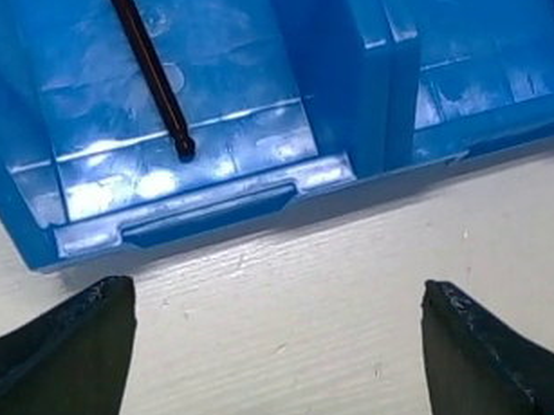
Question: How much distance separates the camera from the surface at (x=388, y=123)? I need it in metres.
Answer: Roughly 0.282 metres

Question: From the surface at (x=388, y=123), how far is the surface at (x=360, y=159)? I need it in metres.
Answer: Roughly 0.021 metres

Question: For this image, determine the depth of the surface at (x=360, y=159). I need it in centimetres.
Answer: Roughly 29.4 centimetres

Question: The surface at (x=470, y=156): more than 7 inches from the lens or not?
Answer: Yes

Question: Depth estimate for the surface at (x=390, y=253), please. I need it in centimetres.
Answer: Roughly 35.6 centimetres

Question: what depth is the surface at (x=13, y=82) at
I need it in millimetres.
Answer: Roughly 295 millimetres

